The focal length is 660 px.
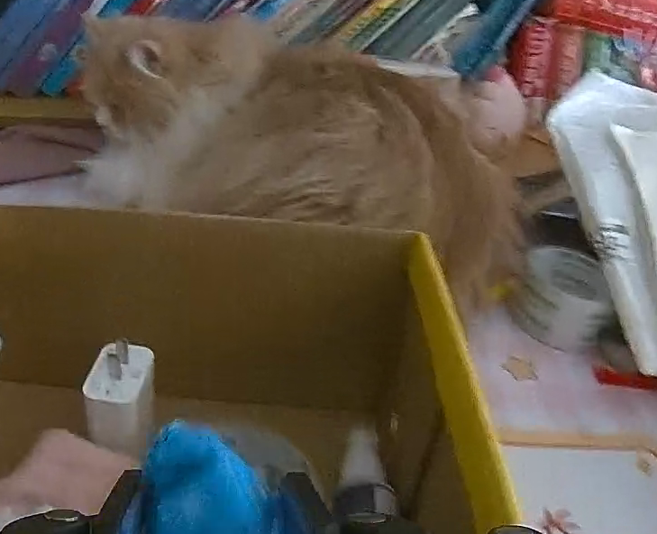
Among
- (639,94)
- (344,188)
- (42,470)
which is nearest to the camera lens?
(42,470)

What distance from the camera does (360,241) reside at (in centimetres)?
33.2

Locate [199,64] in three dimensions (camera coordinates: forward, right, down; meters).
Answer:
(0.539, -0.103, -0.170)

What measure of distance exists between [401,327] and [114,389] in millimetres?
148

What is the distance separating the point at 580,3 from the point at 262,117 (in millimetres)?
446

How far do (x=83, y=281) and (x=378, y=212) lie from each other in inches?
7.49

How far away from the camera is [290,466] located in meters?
0.30

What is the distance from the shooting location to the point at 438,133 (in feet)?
1.57

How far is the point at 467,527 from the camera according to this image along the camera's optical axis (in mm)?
212

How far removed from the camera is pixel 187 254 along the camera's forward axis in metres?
0.33

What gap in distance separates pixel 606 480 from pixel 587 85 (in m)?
0.35

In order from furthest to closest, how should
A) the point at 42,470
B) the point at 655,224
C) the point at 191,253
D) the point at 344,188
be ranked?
the point at 655,224, the point at 344,188, the point at 191,253, the point at 42,470

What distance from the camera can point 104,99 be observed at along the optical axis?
0.56 meters

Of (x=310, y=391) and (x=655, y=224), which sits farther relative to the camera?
(x=655, y=224)

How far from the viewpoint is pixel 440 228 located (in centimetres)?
44.2

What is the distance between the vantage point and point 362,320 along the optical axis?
353 mm

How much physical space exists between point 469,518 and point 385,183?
26.8 centimetres

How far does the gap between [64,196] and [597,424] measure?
0.49 metres

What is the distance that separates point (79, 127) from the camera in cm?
66.3

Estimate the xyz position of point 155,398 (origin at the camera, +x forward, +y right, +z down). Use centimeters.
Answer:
(36.9, -9.8, 7.4)

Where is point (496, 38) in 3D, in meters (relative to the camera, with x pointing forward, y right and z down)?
(0.702, 0.191, -0.251)

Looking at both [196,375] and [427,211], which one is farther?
[427,211]
